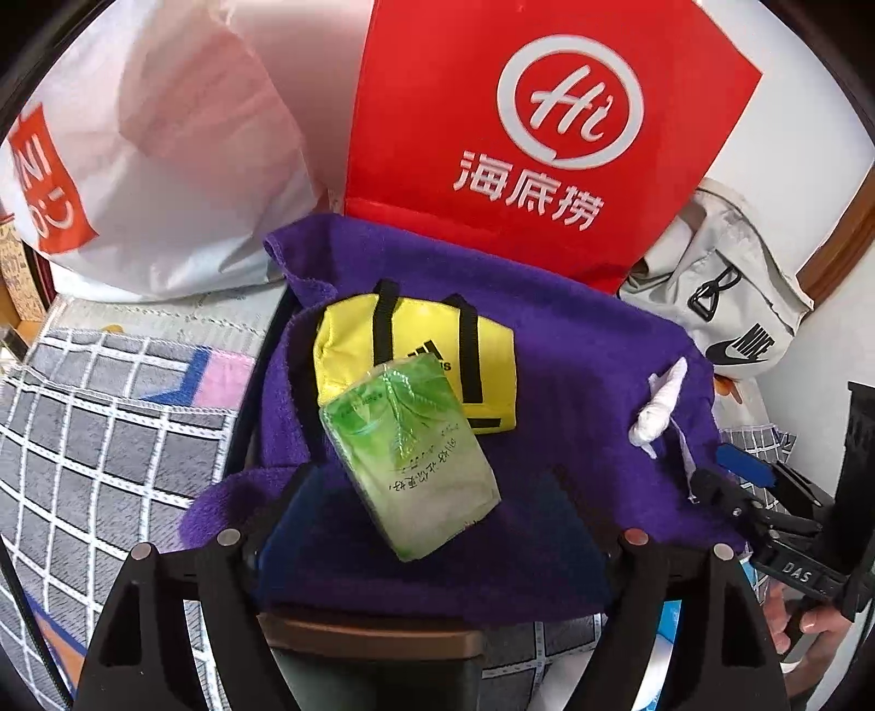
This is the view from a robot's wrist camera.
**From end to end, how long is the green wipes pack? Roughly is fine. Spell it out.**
Seventy-five millimetres

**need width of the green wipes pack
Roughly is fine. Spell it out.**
Fifty-two millimetres

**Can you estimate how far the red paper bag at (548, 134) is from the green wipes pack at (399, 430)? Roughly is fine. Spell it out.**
One hundred seventy-three millimetres

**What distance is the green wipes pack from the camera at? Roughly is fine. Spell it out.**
One hundred thirty millimetres

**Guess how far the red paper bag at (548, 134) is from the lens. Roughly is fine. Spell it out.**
One hundred forty-one millimetres

